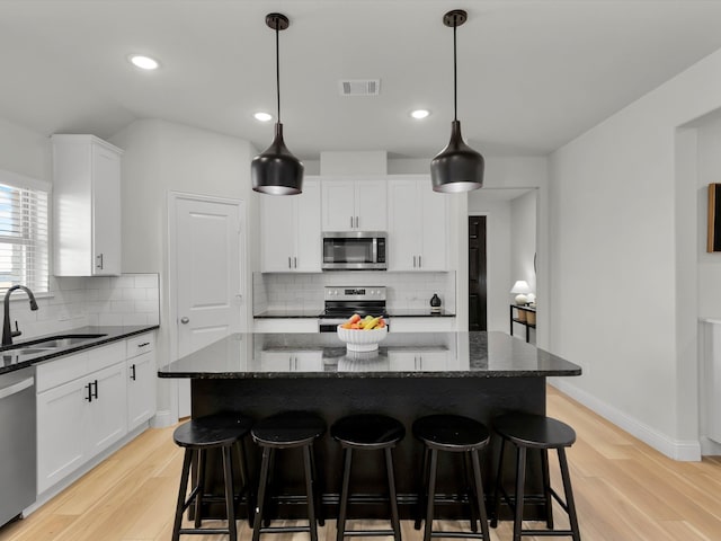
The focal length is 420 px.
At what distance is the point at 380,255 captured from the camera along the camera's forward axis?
179 inches

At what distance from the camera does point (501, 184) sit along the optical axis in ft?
16.3

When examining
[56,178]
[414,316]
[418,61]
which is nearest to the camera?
[418,61]

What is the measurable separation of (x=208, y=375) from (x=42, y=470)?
1442mm

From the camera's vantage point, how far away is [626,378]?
11.6 ft

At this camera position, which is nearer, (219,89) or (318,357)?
(318,357)

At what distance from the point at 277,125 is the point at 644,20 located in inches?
82.3

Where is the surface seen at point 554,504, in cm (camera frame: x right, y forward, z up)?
(112, 242, -135)

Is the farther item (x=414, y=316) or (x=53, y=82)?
(x=414, y=316)

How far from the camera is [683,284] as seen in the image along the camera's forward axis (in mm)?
3004

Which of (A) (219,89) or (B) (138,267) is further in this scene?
(B) (138,267)

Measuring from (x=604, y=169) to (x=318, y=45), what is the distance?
112 inches

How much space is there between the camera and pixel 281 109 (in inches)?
138

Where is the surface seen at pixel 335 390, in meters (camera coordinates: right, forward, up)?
(-0.14, 2.29, -0.65)

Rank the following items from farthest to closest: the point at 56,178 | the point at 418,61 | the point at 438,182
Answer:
the point at 56,178 > the point at 418,61 > the point at 438,182

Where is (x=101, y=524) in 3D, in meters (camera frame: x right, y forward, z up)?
(-1.41, 2.29, -1.39)

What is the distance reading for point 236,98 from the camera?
3297 mm

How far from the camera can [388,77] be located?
2975mm

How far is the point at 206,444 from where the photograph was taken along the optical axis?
6.17 feet

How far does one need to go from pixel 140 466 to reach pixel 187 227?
2.00 m

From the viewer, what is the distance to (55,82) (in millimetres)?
2916

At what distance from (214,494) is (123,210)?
8.66 ft

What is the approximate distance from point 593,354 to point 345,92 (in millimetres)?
3331
